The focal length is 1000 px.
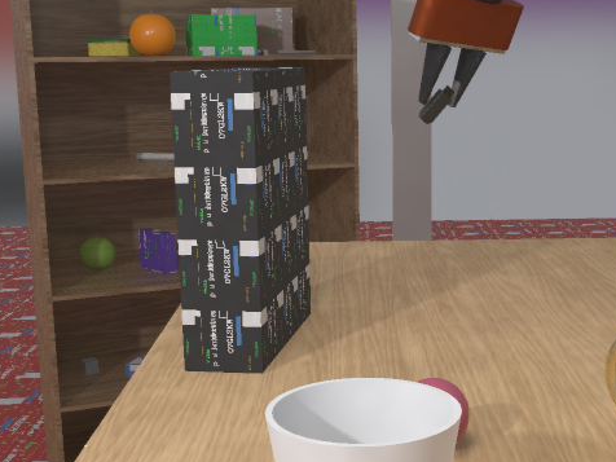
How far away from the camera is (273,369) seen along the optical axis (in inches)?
29.58

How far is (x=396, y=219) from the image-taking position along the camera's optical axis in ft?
8.643

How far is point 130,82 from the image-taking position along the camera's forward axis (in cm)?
210.2

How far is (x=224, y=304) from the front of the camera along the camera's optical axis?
29.04 inches

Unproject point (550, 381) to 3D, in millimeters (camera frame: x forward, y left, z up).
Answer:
(703, -174, -108)

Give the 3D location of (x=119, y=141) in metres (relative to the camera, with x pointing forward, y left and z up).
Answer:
(2.114, 0.390, 0.185)

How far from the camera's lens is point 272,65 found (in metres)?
2.197

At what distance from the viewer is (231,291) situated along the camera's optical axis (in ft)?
2.411

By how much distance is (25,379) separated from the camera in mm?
2701

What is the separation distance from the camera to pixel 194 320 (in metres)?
0.745

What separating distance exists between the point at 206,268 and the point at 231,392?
0.094m
